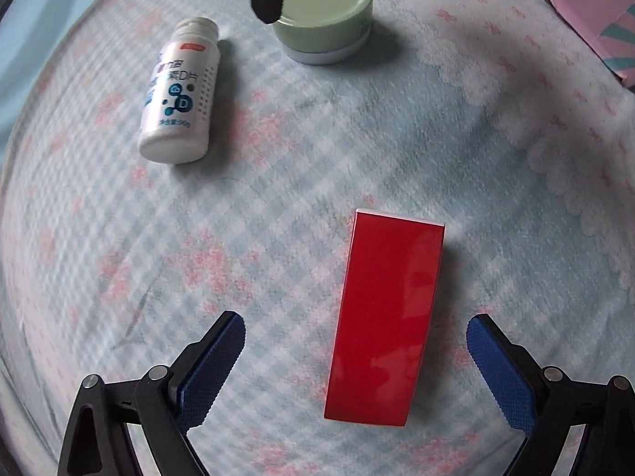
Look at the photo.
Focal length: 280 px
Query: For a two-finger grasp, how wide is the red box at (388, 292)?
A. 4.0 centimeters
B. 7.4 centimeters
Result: A.
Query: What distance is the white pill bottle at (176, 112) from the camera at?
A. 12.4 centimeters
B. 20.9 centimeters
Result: A.
